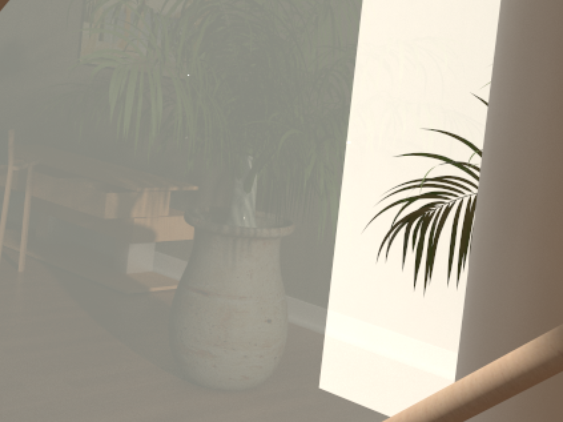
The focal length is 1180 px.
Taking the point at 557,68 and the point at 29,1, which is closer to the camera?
the point at 557,68

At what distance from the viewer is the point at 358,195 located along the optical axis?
3.93m

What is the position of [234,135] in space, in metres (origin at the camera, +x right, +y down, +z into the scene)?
(-0.14, -0.22, 3.48)

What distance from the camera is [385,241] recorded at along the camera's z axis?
12.6 feet

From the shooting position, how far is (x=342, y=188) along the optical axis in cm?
387

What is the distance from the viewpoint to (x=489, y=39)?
14.1 ft

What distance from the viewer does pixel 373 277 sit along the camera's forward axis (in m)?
4.07

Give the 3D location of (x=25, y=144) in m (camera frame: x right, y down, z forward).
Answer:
(-0.65, -0.17, 2.96)

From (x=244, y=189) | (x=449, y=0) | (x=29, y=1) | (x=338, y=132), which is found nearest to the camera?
(x=29, y=1)

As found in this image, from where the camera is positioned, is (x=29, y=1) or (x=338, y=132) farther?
(x=338, y=132)

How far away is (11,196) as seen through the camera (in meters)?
2.96

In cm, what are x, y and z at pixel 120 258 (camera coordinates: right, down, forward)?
(-44, 13, 326)

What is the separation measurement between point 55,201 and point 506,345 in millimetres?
1777

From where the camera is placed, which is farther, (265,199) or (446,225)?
(446,225)

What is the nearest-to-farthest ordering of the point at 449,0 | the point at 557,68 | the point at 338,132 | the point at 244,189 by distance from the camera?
the point at 557,68, the point at 244,189, the point at 338,132, the point at 449,0

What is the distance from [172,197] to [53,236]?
0.41 m

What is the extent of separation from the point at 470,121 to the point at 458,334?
0.81 metres

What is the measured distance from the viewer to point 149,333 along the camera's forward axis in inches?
133

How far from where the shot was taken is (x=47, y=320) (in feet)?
10.2

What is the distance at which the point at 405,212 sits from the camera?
413 cm

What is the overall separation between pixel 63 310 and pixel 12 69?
672mm

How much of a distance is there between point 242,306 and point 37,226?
0.83 m

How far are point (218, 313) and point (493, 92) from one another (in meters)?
2.13
